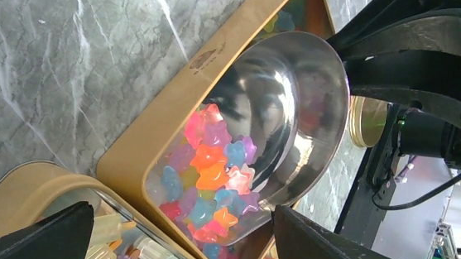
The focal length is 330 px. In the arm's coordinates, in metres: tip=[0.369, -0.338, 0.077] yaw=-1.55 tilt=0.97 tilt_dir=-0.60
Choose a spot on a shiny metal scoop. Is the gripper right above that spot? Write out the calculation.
Shiny metal scoop: at (281, 95)
Going straight down, the gripper lands at: (118, 189)
Offset right in the picture ≈ 0.111 m
Offset up in the picture ≈ 0.061 m
Picture right, in the arm's axes = (cos(yaw), sin(yaw)) = (cos(-1.55), sin(-1.55)) = (0.021, -1.000)
Picture up, in the arm's axes = (-sin(yaw), cos(yaw)) = (1.000, 0.021)
Move = offset right × picture right + offset up × picture up = 0.111 × (0.021, -1.000) + 0.061 × (1.000, 0.021) = (0.063, -0.110) m
Goal = tip + move = (0.369, -0.338) + (0.063, -0.110) = (0.432, -0.448) m
Length of the move = √(0.063² + (-0.110)²) = 0.127 m
Lined up (within 0.02 m)? 0.127 ≥ 0.02, so no
